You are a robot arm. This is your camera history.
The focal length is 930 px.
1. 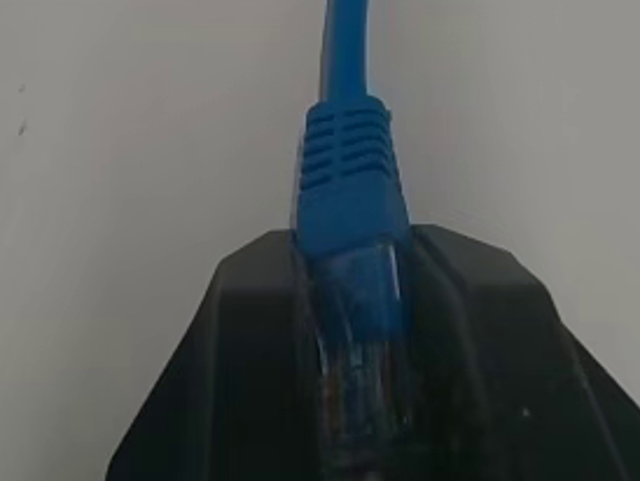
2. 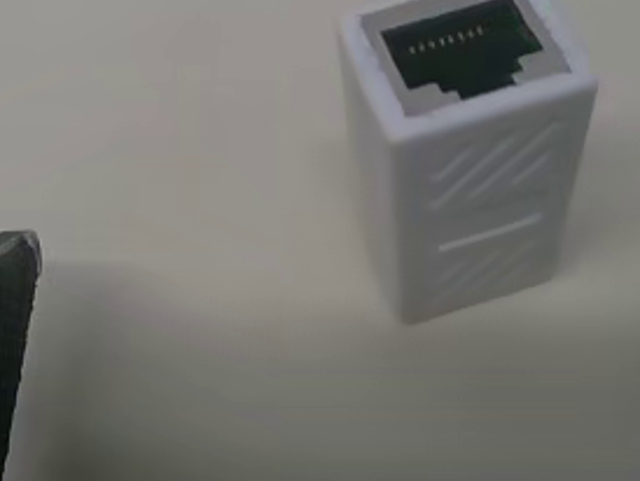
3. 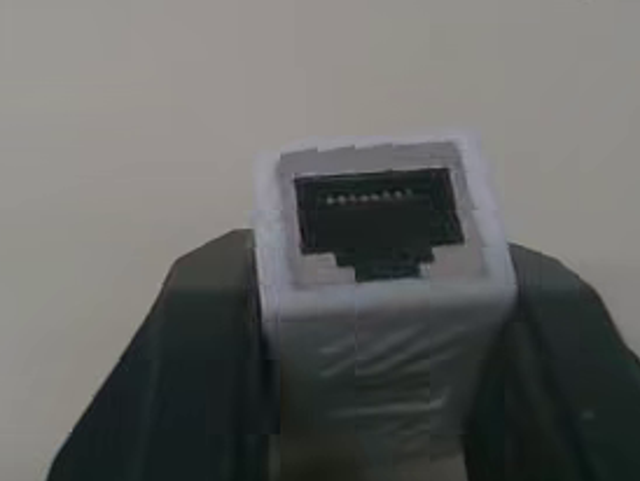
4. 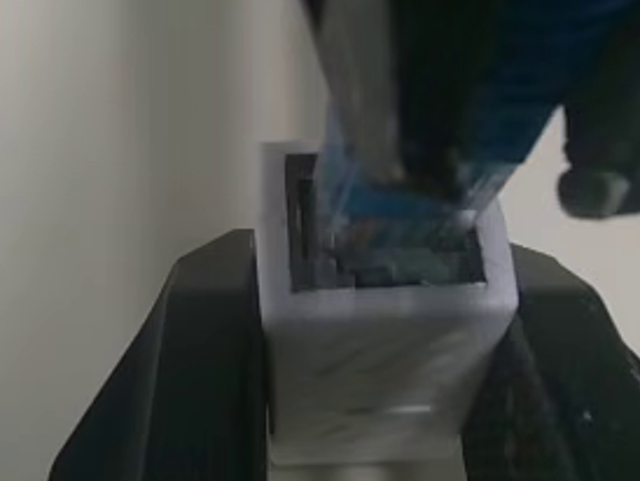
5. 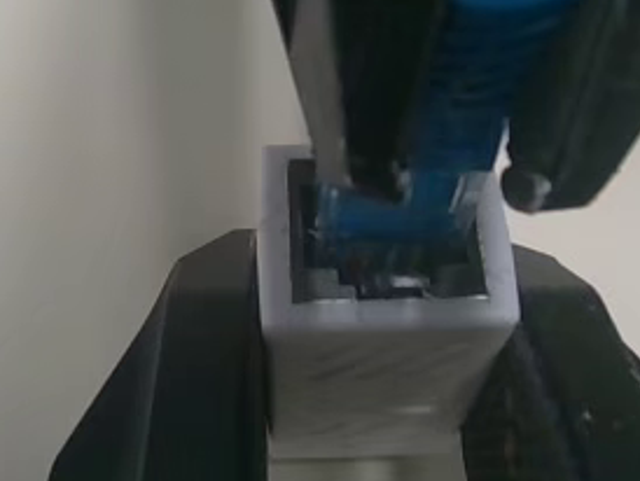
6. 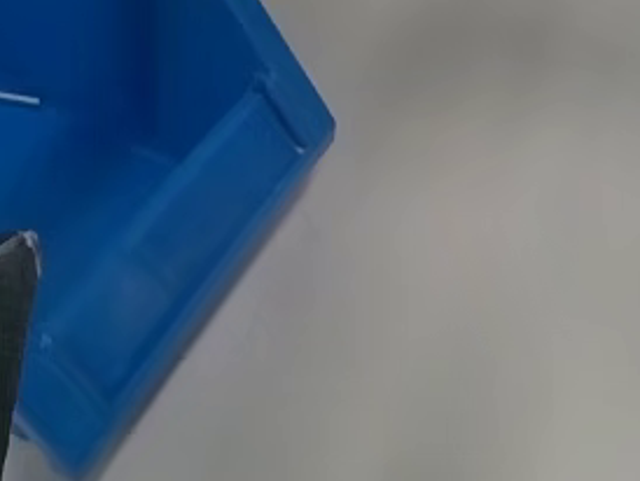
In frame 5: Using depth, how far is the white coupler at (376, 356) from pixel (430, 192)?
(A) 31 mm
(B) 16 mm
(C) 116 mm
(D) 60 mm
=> (B)
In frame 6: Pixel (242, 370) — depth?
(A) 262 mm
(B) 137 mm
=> (A)
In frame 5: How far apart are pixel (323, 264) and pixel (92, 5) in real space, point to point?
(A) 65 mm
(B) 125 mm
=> (A)
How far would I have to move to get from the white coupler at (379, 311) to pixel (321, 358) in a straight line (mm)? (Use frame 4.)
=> 8 mm
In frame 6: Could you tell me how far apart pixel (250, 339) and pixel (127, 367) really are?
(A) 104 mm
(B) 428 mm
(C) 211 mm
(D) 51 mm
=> (D)
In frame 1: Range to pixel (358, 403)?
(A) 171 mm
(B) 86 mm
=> (B)
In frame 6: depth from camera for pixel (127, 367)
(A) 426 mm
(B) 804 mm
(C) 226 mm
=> (C)
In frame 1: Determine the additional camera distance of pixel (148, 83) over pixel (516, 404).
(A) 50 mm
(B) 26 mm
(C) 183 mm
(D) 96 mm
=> (A)
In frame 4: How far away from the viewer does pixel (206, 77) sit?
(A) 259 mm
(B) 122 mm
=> (B)
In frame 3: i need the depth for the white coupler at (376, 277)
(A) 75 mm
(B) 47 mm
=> (A)
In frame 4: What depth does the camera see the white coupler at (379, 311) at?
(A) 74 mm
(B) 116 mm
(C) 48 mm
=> (A)
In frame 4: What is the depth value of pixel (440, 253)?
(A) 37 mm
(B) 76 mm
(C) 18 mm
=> (B)
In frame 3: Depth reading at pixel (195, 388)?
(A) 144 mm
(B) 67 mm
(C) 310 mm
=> (B)
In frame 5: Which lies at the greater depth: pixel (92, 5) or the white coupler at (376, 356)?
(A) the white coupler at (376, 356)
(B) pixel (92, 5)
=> (B)
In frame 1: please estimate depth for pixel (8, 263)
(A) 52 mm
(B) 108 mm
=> (B)
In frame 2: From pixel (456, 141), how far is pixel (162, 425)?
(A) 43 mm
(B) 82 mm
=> (A)
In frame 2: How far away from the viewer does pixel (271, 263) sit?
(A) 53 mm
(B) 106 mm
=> (B)
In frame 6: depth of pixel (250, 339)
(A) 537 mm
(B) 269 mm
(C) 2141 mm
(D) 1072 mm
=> (B)
